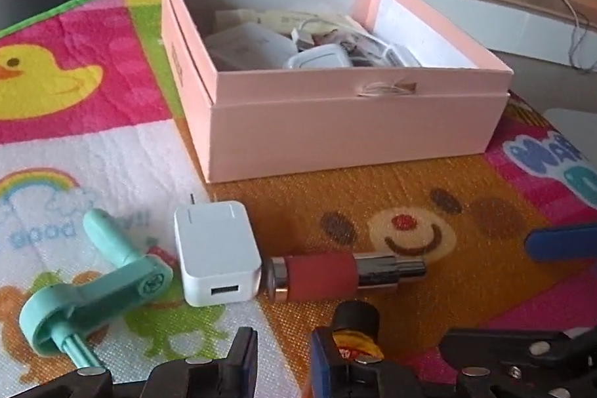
> I want to know how far the teal toy is from the camera.
17.5 cm
> Find the depth of the white charger at column 219, row 256.
21.1 cm
> Determine the physical width of the white charger at column 219, row 256.
3.5 cm
> The pink box at column 310, row 119 is how far from the camera?
26.5 cm
> Not the pixel distance, the real one: how far is the pink box at column 310, row 119 from the white charger at column 219, row 256?
9.9 cm
